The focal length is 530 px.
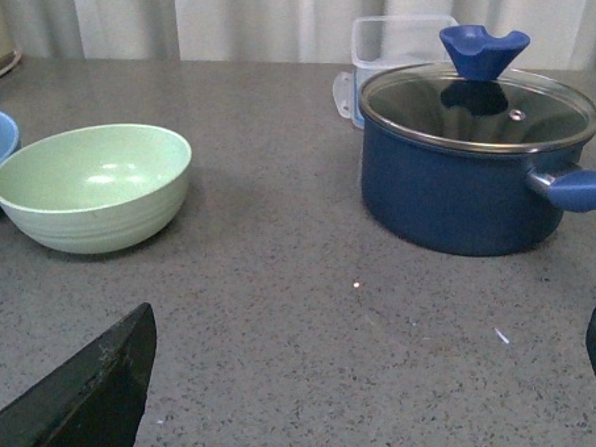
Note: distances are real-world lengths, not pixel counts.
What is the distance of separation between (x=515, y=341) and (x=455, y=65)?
198mm

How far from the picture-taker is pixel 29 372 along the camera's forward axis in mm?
295

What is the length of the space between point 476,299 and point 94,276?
255 millimetres

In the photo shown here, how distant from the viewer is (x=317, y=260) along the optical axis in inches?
14.63

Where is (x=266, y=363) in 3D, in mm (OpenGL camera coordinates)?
(-17, -77, -294)

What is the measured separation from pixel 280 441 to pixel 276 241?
166 mm

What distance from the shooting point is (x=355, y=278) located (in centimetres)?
35.5

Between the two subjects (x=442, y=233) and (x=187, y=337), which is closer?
(x=187, y=337)

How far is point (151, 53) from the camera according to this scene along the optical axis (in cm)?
81.2

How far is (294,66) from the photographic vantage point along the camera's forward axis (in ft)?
2.489

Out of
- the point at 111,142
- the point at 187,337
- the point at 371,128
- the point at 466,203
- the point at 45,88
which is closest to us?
the point at 187,337

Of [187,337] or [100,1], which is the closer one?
[187,337]

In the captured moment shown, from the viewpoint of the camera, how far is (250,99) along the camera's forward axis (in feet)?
2.128

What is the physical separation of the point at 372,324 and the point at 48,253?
0.787 ft

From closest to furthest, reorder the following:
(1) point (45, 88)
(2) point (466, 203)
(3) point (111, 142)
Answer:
(2) point (466, 203)
(3) point (111, 142)
(1) point (45, 88)

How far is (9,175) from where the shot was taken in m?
0.380

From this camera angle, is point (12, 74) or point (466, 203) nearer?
point (466, 203)

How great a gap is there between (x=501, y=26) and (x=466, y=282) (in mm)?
519

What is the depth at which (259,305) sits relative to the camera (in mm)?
334

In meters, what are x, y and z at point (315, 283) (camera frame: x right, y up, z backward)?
(0.012, -0.040, -0.351)

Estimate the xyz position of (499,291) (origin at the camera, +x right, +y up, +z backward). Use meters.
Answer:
(0.132, -0.044, -0.340)

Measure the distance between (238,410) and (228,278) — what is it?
107mm

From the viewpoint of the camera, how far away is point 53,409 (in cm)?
7.3
